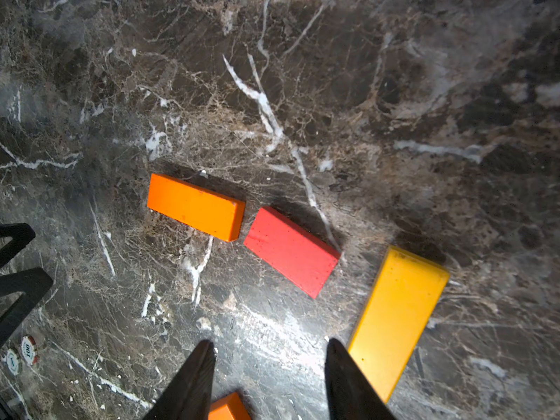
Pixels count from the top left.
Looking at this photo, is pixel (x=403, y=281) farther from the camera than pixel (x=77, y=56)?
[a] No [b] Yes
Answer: a
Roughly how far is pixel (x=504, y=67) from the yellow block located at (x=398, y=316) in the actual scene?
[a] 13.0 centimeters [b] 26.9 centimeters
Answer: a
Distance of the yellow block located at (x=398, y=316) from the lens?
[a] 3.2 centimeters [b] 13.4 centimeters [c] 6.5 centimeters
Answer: b
